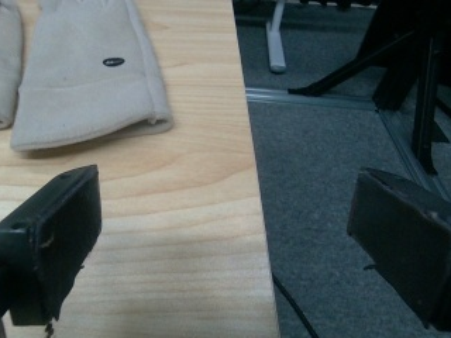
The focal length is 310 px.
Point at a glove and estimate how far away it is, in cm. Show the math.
Pixel: (92, 92)
Endpoints: (24, 75), (159, 75)
Size in the image = 159 - 24 = 135 px
Actual size ≈ 9.0 cm
Depth = focal length · actual size / size in the image = 310 · 9.0 / 135 = 20.7 cm
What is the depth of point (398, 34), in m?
0.972
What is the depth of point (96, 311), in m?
0.112
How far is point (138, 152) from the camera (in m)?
0.167
